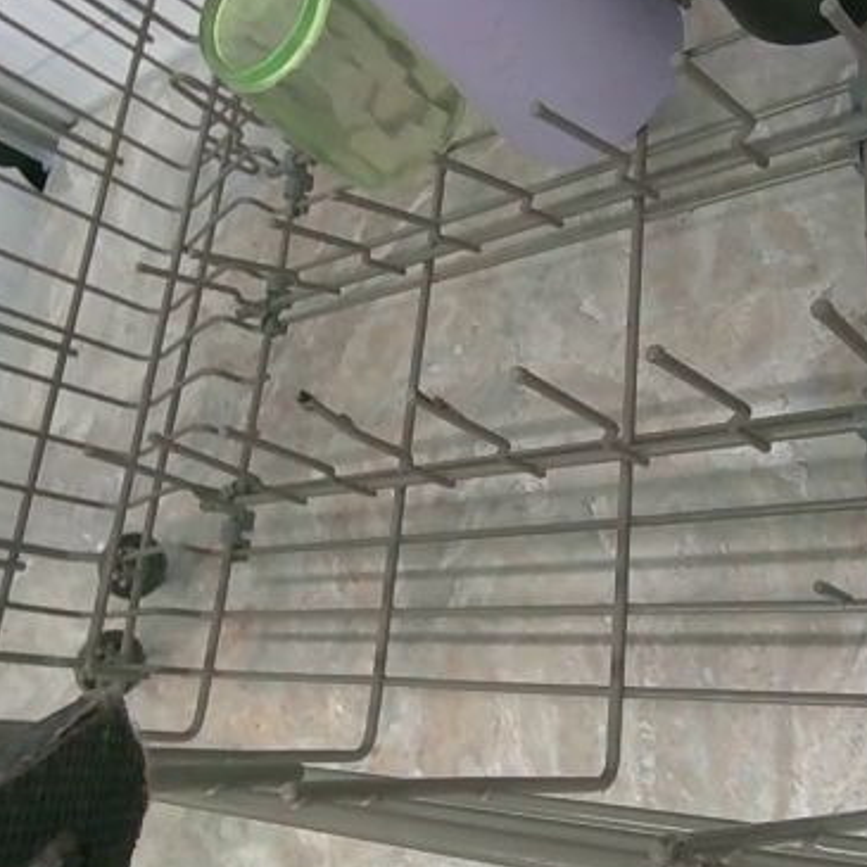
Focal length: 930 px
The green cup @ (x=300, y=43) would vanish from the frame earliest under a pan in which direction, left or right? Right
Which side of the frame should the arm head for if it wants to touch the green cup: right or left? Left
